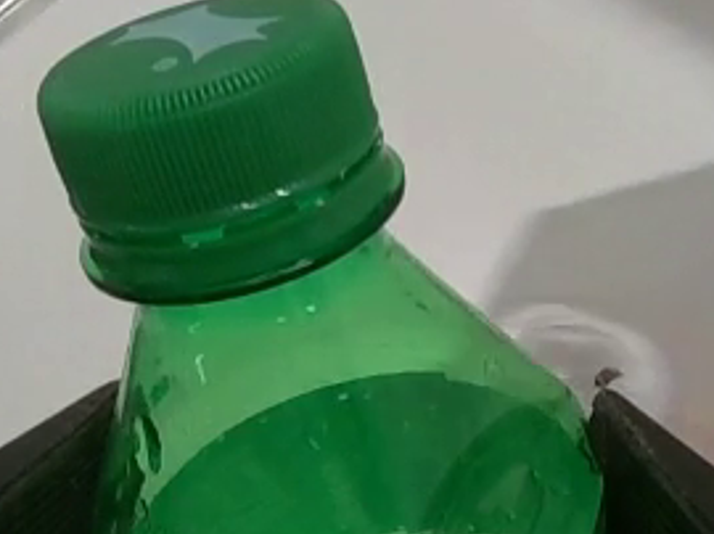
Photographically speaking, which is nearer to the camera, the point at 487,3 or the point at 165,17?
the point at 165,17

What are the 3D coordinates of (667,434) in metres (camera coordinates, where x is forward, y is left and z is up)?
(0.123, -0.037, -0.020)

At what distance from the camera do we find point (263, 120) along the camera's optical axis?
0.095 meters

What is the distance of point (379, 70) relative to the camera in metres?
0.700

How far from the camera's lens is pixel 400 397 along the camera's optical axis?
10.5 cm

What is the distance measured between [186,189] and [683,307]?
0.343m

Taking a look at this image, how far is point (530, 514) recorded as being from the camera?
4.29 inches

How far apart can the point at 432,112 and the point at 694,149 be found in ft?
0.558

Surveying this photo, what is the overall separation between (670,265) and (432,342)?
29.6 cm

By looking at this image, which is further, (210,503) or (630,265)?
(630,265)

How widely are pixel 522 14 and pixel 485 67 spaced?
50 mm

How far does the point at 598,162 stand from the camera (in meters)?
0.655

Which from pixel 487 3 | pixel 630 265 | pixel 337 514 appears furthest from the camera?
pixel 487 3

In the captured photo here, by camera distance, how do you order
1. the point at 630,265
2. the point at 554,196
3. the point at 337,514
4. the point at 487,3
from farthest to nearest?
the point at 487,3 → the point at 554,196 → the point at 630,265 → the point at 337,514

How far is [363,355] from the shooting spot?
104mm

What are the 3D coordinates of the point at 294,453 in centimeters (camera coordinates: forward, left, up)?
(10.3, 0.6, -1.9)

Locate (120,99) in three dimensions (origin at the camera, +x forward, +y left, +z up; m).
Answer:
(0.095, 0.021, 0.015)

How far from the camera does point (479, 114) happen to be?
678 mm

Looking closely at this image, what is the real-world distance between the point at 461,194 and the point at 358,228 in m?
0.558

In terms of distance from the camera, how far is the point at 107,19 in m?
0.740

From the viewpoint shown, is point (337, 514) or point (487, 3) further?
point (487, 3)

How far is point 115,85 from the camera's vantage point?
0.098 metres
